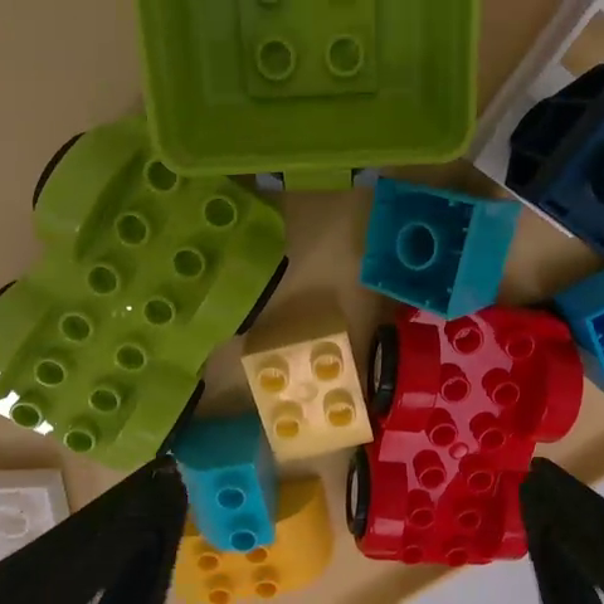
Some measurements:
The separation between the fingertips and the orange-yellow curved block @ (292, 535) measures 0.09m.
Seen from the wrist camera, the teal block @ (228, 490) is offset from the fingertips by 0.04m left.
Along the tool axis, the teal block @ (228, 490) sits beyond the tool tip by 0.04m.
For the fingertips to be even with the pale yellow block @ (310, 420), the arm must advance 0.05m.
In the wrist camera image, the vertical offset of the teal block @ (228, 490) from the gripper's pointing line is 0.04m down.
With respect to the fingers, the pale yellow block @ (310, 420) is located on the left.
